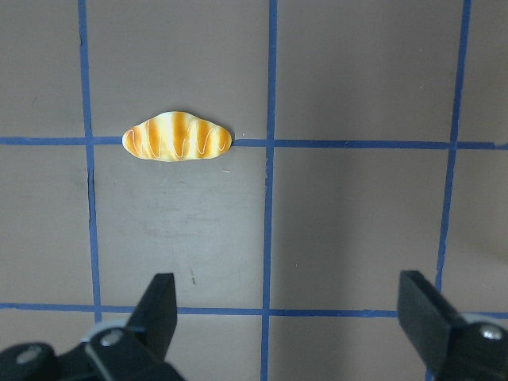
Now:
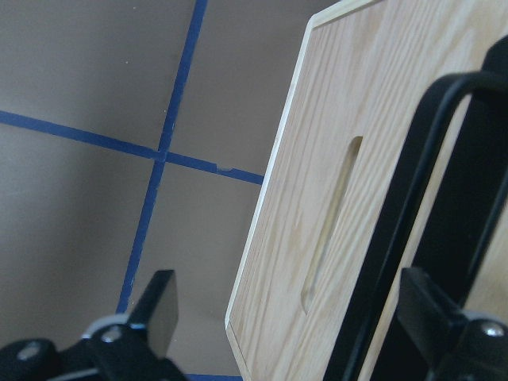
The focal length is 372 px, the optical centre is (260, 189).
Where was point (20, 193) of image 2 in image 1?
[366, 191]
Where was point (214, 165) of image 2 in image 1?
[492, 143]
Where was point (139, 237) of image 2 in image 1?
[445, 208]
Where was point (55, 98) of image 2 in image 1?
[380, 123]
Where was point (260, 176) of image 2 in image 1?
out of view
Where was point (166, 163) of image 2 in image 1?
[457, 150]
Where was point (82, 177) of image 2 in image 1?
[402, 172]
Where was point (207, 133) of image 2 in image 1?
[483, 121]
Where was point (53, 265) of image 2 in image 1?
[391, 237]
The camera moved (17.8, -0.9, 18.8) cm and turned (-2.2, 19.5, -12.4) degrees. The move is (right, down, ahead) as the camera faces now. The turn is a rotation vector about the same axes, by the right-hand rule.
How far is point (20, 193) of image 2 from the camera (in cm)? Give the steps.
Same point in image 1: (366, 191)
Lens distortion: small
Without the rotation = (366, 191) rotated by (2.2, -19.5, 12.4) degrees = (236, 185)
Parallax in x = 236 − 20 = 216 px
Pixels from centre = 236 − 260 = -24 px
Depth = (focal length × move right − pixels from centre × move ahead) / parallax = (372 × 17.8 − (-24) × 18.8) / 216 = (6621.6 − (-451.2)) / 216 = 7072.8 / 216 = 32.7 cm
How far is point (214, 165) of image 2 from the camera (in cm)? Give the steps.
Same point in image 1: (492, 143)
Lens distortion: small
Without the rotation = (492, 143) rotated by (2.2, -19.5, 12.4) degrees = (348, 167)
Parallax in x = 348 − 214 = 134 px
Pixels from centre = 348 − 260 = 88 px
Depth = (focal length × move right − pixels from centre × move ahead) / parallax = (372 × 17.8 − 88 × 18.8) / 134 = (6621.6 − 1654.4) / 134 = 4967.2 / 134 = 37.1 cm
